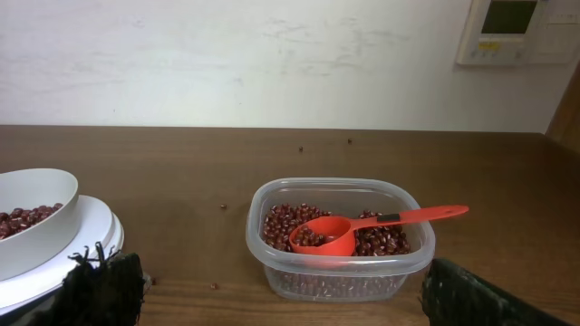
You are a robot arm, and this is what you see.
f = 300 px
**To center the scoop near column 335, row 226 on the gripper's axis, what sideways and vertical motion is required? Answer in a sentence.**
To line the gripper up with the scoop near column 335, row 226 in its own frame, it should move 0.045 metres to the right and 0.101 metres down.

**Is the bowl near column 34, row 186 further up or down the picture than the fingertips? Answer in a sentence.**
The bowl near column 34, row 186 is further up in the picture.

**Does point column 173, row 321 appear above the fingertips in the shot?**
No.

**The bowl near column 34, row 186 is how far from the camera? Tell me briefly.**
Roughly 0.303 metres.

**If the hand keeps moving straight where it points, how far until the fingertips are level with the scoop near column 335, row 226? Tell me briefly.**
About 0.158 metres.

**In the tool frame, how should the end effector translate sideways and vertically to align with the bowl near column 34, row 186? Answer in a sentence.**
The in-plane displacement from the gripper axis to the bowl near column 34, row 186 amounts to 0.264 metres to the left and 0.078 metres down.

